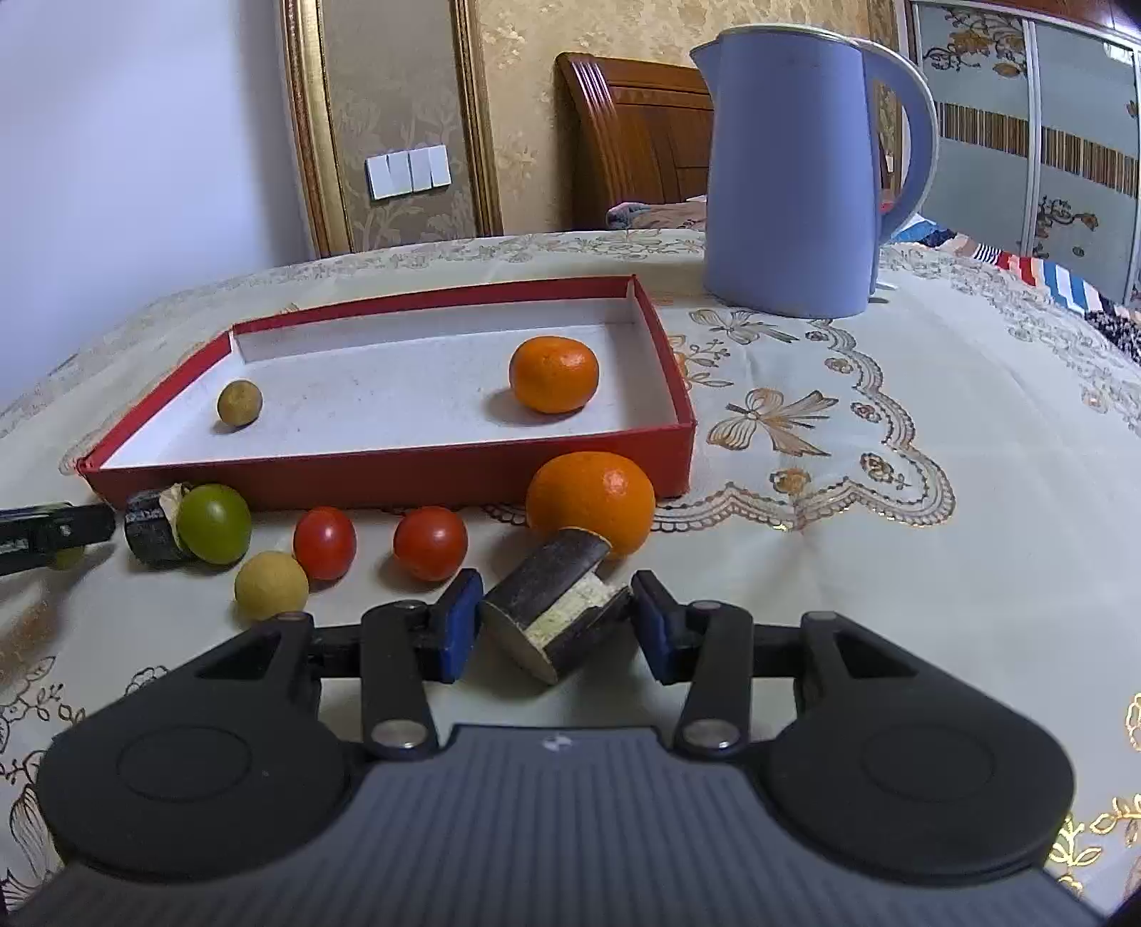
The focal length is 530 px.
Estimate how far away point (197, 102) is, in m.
0.685
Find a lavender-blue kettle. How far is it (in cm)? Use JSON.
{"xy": [798, 229], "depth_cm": 34.2}
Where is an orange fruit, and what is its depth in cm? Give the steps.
Position in the image: (553, 371)
Edges: (509, 374), (598, 374)
Size in pixels = 598 - 509 = 89 px
Physical size ~ 4.4 cm
Depth = focal length * physical size / size in pixels = 530 * 4.4 / 89 = 26.2 cm
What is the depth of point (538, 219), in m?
1.205
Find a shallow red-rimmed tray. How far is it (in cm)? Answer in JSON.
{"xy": [390, 403], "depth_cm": 29.5}
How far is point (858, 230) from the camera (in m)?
0.338
